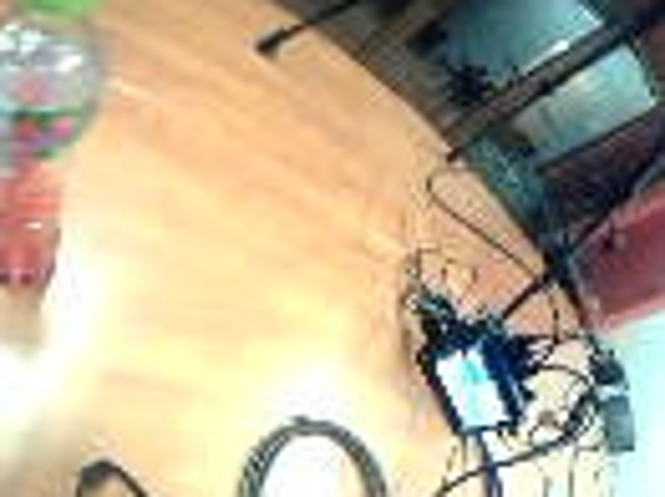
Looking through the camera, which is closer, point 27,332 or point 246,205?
point 27,332

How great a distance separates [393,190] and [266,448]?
46.8cm

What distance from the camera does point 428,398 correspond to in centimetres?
42.5

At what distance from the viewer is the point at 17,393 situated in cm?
17.2

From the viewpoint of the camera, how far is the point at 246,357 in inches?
11.75

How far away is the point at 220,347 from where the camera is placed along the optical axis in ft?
0.94

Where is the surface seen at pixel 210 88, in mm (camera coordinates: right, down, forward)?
(-142, -207, 467)

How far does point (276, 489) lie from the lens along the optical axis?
0.839 ft

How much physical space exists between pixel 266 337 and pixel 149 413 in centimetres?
12.5

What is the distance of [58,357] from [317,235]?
300mm

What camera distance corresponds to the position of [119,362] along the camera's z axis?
228 millimetres

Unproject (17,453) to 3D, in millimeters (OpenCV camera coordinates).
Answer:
(-184, 110, 153)

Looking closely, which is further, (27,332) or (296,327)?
(296,327)

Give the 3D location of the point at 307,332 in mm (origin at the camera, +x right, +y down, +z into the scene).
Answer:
(-23, 78, 357)

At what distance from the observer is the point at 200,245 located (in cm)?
33.0

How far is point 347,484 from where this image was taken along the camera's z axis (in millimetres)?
298

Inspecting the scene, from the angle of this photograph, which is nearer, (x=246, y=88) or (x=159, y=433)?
(x=159, y=433)

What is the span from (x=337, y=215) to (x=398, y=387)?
22.0cm

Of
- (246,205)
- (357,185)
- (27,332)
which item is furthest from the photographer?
(357,185)

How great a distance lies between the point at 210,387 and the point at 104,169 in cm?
21.5

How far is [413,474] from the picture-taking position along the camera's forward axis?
352mm

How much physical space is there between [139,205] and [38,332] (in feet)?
0.47

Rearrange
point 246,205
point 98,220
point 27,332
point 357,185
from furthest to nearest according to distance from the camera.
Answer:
1. point 357,185
2. point 246,205
3. point 98,220
4. point 27,332
